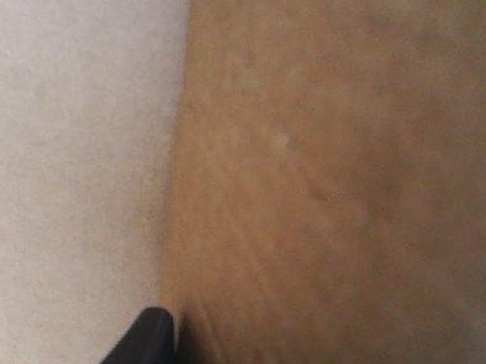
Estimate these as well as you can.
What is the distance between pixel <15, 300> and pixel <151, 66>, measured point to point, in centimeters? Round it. 7 cm
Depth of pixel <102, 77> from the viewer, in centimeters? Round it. 14 cm
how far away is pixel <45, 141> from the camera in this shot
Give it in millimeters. 144 mm
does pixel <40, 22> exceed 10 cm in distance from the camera yes
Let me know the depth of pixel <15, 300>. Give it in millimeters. 159 mm
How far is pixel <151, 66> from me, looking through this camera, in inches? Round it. 5 in
